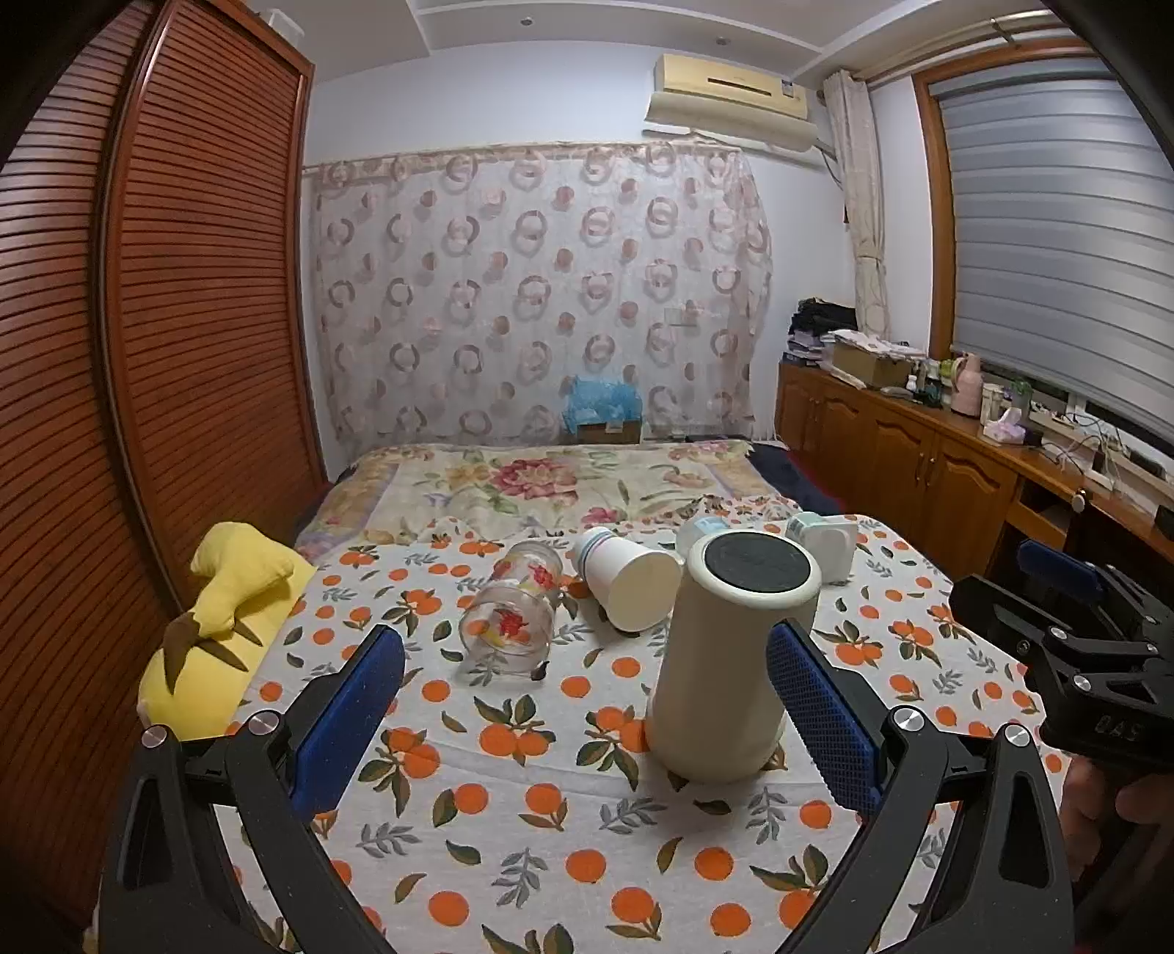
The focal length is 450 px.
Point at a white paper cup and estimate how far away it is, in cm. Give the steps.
Position in the image: (633, 581)
Endpoints: (608, 616), (635, 542)
Apparent span = √((635 - 608)² + (616 - 542)²) = 79 px
Real span ≈ 6.1 cm
Distance = focal length · real span / apparent span = 450 · 6.1 / 79 = 34.7 cm
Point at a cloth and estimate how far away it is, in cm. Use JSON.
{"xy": [483, 846], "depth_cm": 18.6}
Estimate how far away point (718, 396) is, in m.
2.244
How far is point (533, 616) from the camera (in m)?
0.298
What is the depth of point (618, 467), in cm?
142.5
